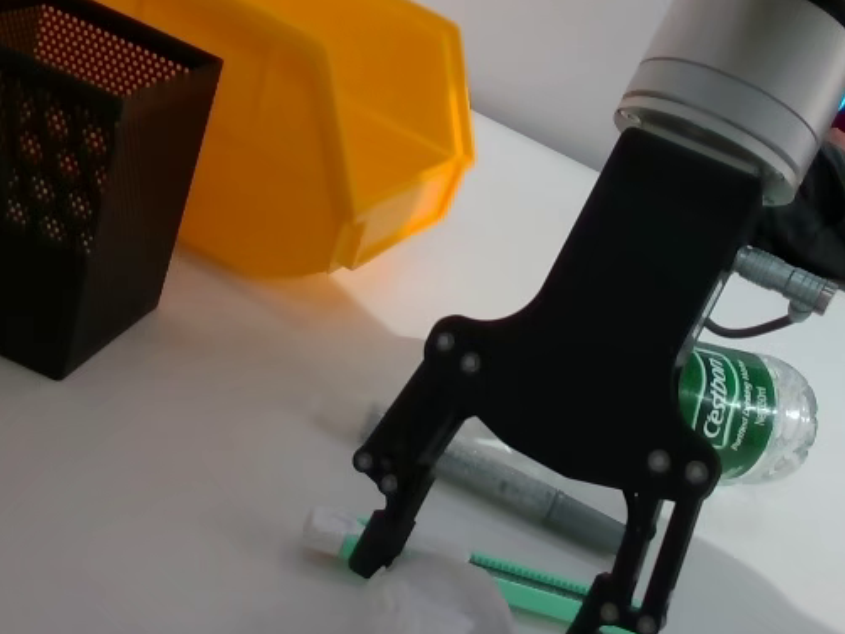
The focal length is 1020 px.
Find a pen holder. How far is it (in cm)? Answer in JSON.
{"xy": [64, 165], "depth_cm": 32.1}
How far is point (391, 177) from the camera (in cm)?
53.4
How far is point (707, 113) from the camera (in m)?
0.245
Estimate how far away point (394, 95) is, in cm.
53.5
